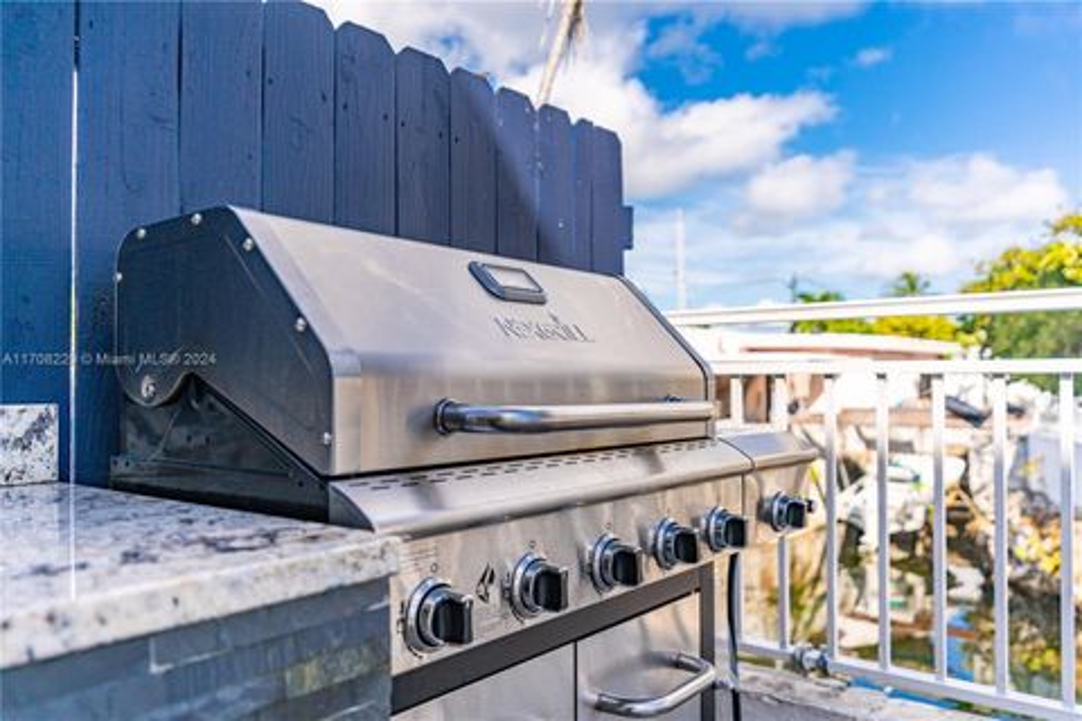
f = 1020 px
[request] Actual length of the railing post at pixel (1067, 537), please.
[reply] About 0.79 m
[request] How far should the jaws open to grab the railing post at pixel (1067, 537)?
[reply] About 0.03 m
